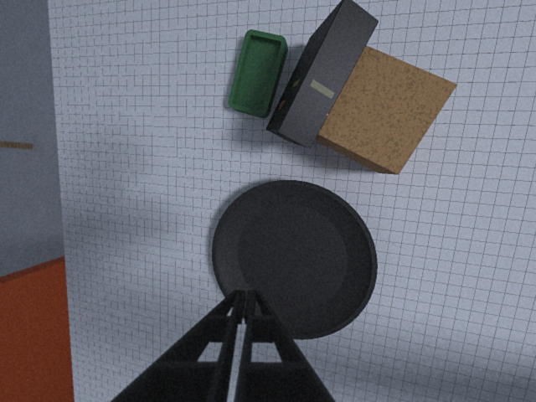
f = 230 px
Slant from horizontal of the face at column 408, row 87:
0°
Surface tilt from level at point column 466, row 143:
0°
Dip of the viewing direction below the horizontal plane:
74°
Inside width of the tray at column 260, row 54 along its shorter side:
1.3 inches
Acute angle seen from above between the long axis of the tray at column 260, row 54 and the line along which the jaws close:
72°
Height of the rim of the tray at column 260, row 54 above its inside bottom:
0.3 inches
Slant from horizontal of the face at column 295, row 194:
27°
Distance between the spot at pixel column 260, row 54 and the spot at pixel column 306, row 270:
8.8 inches
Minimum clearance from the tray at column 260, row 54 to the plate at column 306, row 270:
2.6 inches
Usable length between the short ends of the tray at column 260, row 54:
2.5 inches
